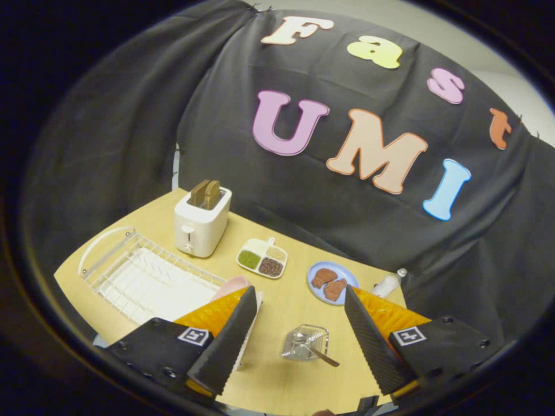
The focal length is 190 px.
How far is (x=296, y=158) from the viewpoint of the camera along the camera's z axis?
792mm

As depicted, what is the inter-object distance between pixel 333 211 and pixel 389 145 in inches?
16.61

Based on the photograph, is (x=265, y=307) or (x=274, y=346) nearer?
(x=274, y=346)

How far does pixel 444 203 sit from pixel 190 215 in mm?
1007

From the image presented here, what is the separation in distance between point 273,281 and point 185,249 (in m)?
0.30

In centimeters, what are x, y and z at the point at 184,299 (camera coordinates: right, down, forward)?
(-25.6, 26.5, 39.5)

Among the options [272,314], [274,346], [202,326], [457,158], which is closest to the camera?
[202,326]

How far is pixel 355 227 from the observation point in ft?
2.71

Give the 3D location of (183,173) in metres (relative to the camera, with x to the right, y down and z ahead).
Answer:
(-0.563, -0.234, 1.012)

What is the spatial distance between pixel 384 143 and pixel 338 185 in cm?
28.9

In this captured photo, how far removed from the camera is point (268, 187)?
89.1 cm

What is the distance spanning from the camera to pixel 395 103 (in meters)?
0.55

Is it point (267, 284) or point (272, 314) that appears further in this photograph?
point (267, 284)

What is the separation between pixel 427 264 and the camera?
0.73m

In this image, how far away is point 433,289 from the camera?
2.326 feet

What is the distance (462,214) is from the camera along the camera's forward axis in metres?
0.58

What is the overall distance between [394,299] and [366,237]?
366 mm

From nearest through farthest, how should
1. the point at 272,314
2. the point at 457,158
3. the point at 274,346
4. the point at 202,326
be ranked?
1. the point at 202,326
2. the point at 274,346
3. the point at 272,314
4. the point at 457,158

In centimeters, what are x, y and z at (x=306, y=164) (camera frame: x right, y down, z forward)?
(11.9, -21.3, 79.0)

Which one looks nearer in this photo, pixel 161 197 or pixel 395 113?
pixel 395 113

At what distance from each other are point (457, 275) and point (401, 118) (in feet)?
3.14

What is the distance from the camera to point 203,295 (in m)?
0.42

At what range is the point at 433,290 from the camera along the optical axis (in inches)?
27.62
